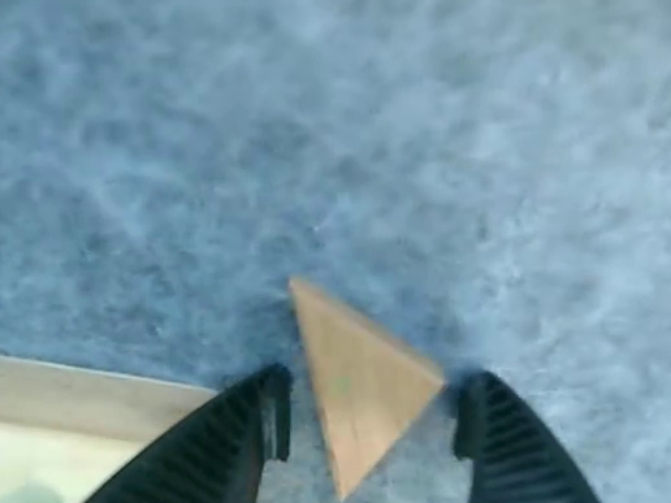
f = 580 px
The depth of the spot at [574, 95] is 10.1 centimeters.
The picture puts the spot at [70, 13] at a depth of 9.8 centimeters.
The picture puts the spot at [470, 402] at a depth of 10.9 centimeters.
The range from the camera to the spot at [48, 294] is 11.2 centimeters.
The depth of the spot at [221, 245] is 10.9 centimeters.
